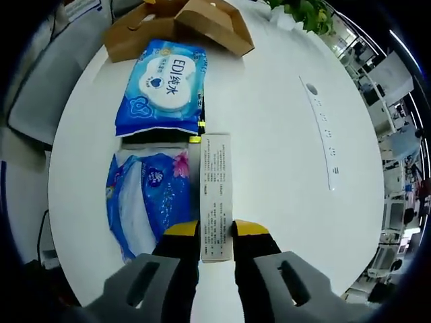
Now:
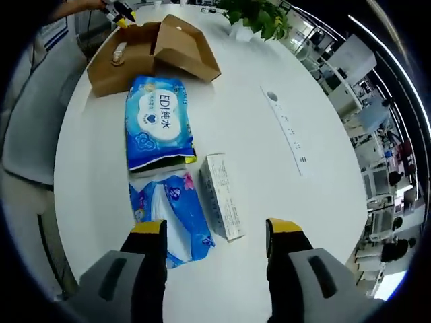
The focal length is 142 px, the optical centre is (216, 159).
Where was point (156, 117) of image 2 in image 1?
[162, 81]
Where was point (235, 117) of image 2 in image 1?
[264, 100]
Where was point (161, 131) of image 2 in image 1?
[163, 97]
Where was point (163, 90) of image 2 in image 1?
[181, 55]
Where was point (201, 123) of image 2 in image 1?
[220, 99]
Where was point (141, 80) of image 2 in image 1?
[156, 44]
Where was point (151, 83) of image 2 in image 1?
[168, 47]
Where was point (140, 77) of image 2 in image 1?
[156, 41]
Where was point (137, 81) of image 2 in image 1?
[151, 45]
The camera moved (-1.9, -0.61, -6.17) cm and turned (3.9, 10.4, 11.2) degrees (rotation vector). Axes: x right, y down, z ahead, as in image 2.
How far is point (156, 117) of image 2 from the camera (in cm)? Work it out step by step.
Same point in image 1: (162, 81)
Lens distortion: too large to triangulate
Estimated depth ≈ 20.7 cm
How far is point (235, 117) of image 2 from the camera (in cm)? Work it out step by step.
Same point in image 1: (264, 100)
Lens distortion: too large to triangulate
Estimated depth ≈ 30.8 cm
